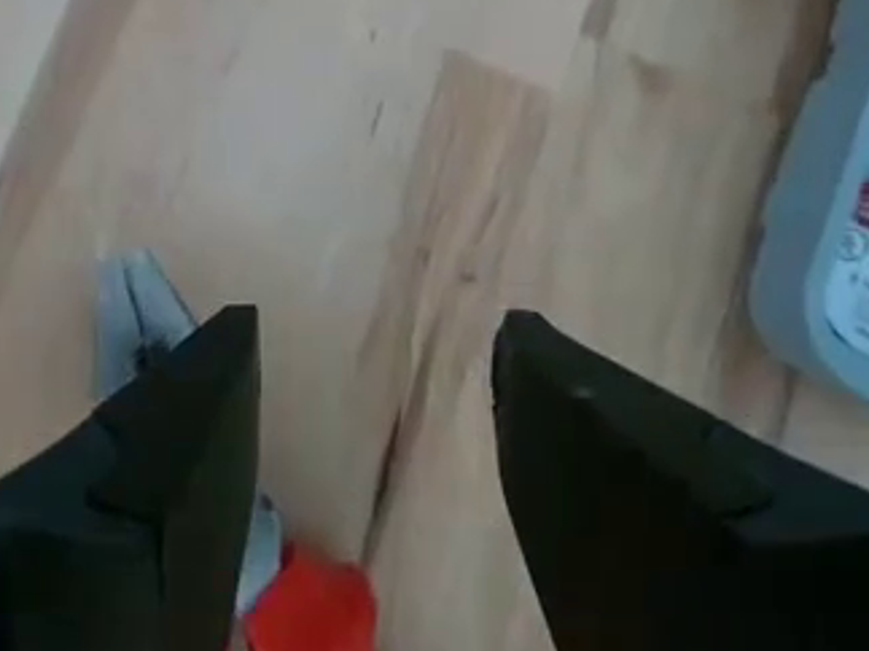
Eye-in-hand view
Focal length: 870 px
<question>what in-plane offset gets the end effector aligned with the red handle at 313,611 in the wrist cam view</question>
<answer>Move the gripper 0.4 inches left and 1.8 inches down.</answer>
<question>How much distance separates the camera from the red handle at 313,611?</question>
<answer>The depth is 5.1 inches.</answer>
